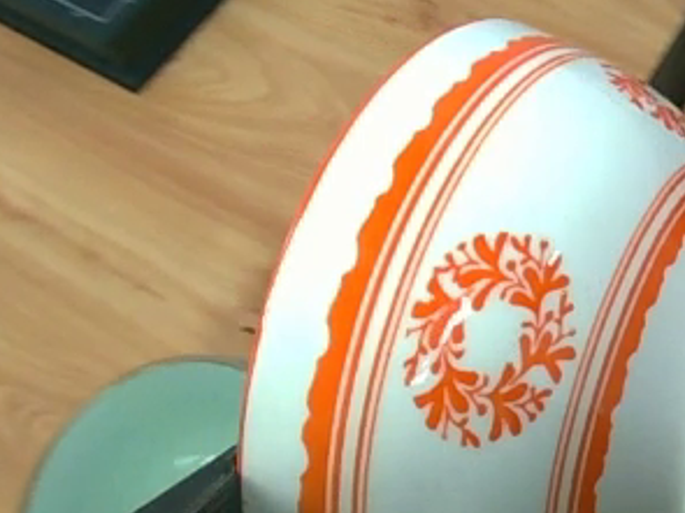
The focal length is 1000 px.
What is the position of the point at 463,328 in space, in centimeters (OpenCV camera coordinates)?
(1.5, 0.9, 11.9)

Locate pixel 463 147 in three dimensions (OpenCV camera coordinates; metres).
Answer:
(0.016, -0.014, 0.127)

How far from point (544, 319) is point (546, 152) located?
0.023 m

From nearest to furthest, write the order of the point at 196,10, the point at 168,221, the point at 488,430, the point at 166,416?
1. the point at 488,430
2. the point at 166,416
3. the point at 168,221
4. the point at 196,10

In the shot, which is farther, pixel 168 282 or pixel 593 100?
pixel 168 282

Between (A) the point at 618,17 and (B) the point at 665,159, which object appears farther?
(A) the point at 618,17

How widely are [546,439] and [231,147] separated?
0.456 meters

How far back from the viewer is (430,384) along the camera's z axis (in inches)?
4.67

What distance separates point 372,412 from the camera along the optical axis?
0.120 m

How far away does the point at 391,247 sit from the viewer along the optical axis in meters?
0.122

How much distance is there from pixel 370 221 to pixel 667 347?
0.041m

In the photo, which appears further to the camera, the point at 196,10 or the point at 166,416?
the point at 196,10

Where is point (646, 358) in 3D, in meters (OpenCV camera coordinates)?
(0.039, 0.013, 0.122)

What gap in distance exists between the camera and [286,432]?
12.4 cm

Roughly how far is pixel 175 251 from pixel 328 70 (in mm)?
129

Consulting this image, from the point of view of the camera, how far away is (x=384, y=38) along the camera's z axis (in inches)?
22.34

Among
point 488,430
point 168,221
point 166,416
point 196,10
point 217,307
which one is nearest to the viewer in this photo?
point 488,430

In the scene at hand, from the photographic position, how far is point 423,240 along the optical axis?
12.2 centimetres

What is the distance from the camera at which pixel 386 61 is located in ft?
1.832

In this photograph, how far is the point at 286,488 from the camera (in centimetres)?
12.5

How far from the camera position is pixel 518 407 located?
0.389 ft

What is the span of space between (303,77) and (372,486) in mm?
467

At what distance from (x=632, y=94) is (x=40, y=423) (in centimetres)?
41.9
